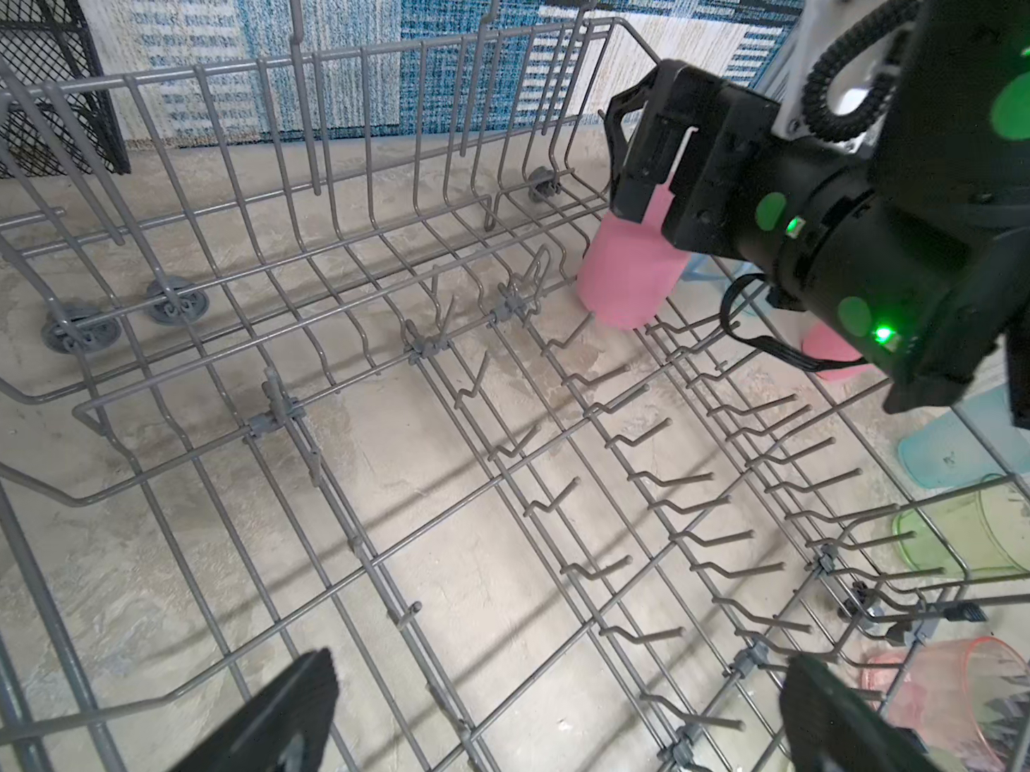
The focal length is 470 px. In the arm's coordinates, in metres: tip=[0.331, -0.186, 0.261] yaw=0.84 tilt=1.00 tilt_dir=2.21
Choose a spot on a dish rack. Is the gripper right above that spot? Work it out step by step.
Dish rack: at (374, 259)
Where the gripper would land: (438, 689)
Error right in the picture ≈ -0.086 m
Error up in the picture ≈ 0.301 m
Picture right, in the arm's axes = (cos(yaw), sin(yaw)) = (cos(0.84), sin(0.84)) = (0.667, 0.745)
Picture up, in the arm's axes = (-sin(yaw), cos(yaw)) = (-0.745, 0.667)
Move = error right · picture right + error up · picture up = -0.086 · (0.667, 0.745) + 0.301 · (-0.745, 0.667) = (-0.282, 0.137) m
Target = tip + move = (0.331, -0.186) + (-0.282, 0.137) = (0.049, -0.049) m
Length of the move = √((-0.282)² + 0.137²) = 0.314 m
Lined up (within 0.02 m)? 0.314 ≥ 0.02, so no
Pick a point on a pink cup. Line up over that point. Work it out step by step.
Pink cup: at (633, 266)
Where the gripper would land: (438, 689)
Error right in the picture ≈ 0.098 m
Error up in the picture ≈ 0.245 m
Picture right, in the arm's axes = (cos(yaw), sin(yaw)) = (cos(0.84), sin(0.84)) = (0.667, 0.745)
Picture up, in the arm's axes = (-sin(yaw), cos(yaw)) = (-0.745, 0.667)
Move = error right · picture right + error up · picture up = 0.098 · (0.667, 0.745) + 0.245 · (-0.745, 0.667) = (-0.117, 0.236) m
Target = tip + move = (0.331, -0.186) + (-0.117, 0.236) = (0.214, 0.050) m
Length of the move = √((-0.117)² + 0.236²) = 0.263 m
Lined up before moving (within 0.02 m)? 0.263 ≥ 0.02, so no
